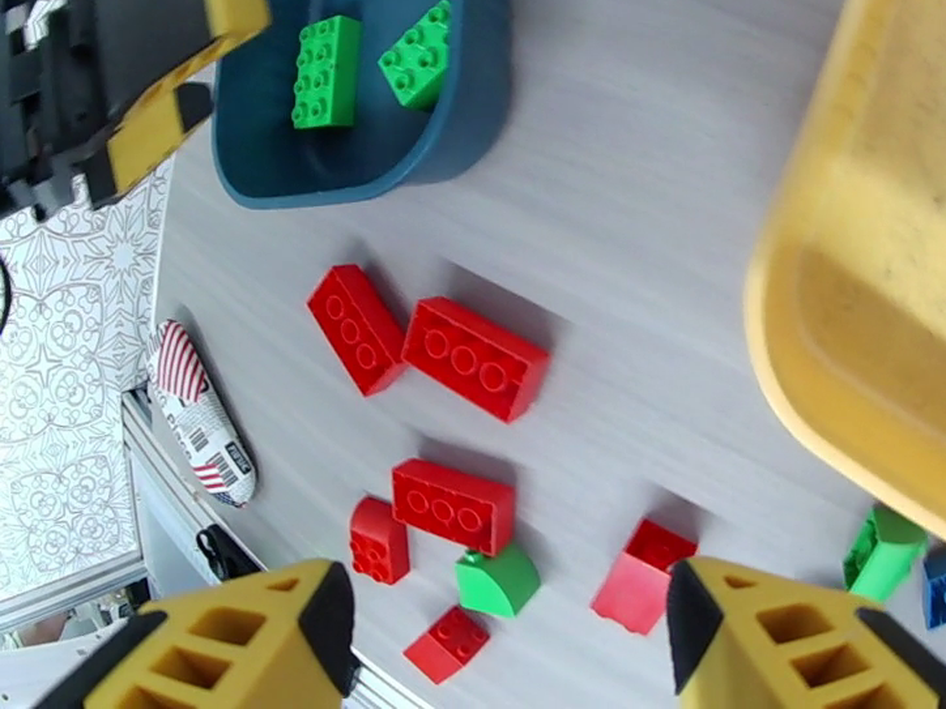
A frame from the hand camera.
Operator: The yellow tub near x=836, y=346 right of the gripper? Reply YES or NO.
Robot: YES.
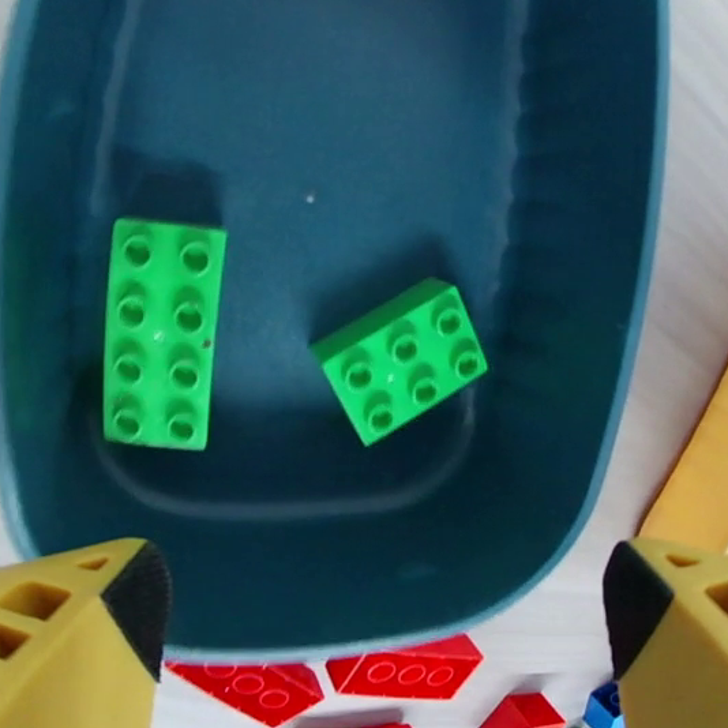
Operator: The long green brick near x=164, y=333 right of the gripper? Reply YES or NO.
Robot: NO.
